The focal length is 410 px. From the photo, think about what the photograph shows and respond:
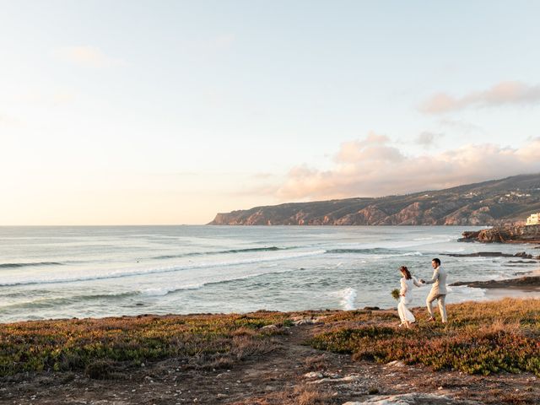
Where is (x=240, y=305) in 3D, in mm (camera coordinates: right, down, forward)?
(-2290, 8064, 31859)

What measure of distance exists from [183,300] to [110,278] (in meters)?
17.6

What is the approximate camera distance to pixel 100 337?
41.3 feet

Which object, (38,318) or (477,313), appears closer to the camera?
(477,313)

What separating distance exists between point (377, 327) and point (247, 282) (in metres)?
30.6

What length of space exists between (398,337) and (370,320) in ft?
18.6

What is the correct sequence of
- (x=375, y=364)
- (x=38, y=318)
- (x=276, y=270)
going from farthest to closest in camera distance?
(x=276, y=270), (x=38, y=318), (x=375, y=364)

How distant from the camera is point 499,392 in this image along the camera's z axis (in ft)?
24.1

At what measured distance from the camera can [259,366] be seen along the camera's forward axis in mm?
10469

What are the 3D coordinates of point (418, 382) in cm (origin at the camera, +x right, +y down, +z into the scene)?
(305, 369, 830)

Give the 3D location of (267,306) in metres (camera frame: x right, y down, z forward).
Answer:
(-0.16, 7.98, 31.03)

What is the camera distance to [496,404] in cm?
673

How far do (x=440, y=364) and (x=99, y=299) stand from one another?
31.9 m

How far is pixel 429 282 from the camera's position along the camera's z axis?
14.5 metres

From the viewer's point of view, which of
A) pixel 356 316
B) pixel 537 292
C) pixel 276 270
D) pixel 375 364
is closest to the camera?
pixel 375 364

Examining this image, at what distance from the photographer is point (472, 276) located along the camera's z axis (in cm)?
4484

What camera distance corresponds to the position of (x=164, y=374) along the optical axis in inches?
381

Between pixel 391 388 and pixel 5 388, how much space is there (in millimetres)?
8021

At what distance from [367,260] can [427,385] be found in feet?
191

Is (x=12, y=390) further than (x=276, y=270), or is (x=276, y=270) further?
(x=276, y=270)

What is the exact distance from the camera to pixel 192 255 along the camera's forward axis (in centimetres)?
7888

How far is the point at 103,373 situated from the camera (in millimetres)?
9586

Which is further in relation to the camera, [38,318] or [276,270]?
[276,270]
